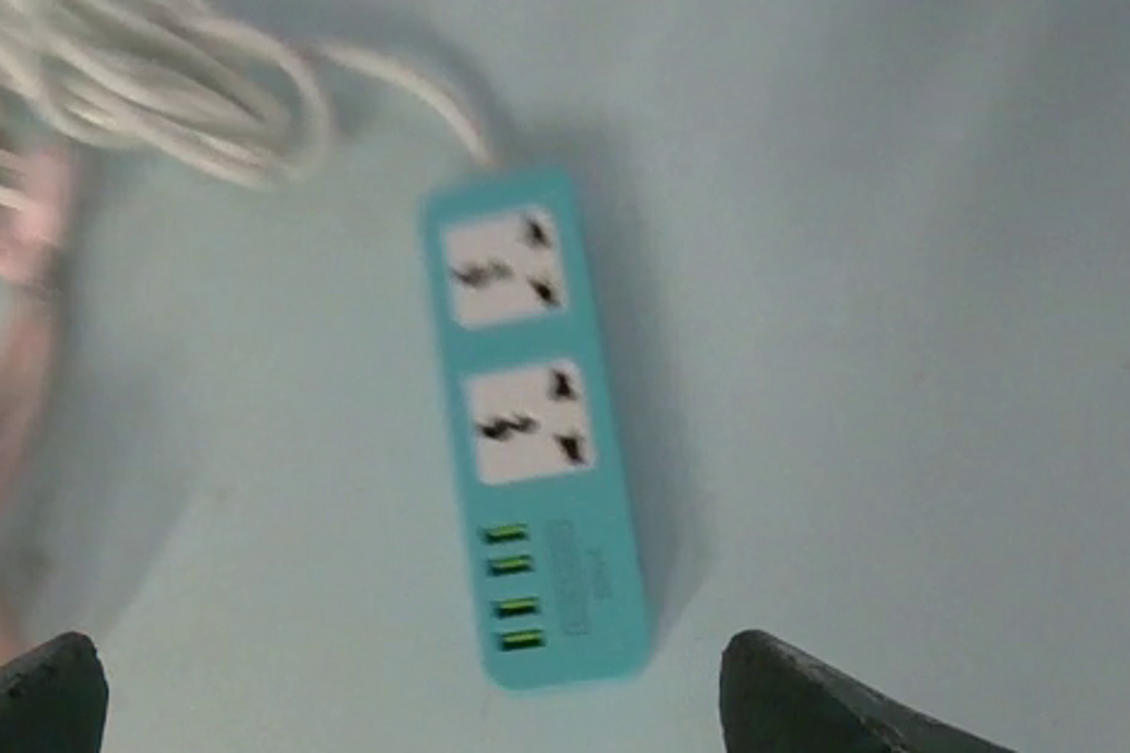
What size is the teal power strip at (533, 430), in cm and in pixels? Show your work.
Physical size ~ 15.7 cm
Endpoints: (495, 174), (571, 682)
Size in pixels = sqrt((571 - 495)**2 + (682 - 174)**2) = 514 px
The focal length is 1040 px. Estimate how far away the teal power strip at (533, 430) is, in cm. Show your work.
Depth = focal length * physical size / size in pixels = 1040 * 15.7 / 514 = 31.8 cm
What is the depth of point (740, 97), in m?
0.344
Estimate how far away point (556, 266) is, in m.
0.315
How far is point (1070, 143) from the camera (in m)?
0.321
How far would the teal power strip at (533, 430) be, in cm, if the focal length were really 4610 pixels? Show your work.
Depth = focal length * physical size / size in pixels = 4610 * 15.7 / 514 = 140.8 cm
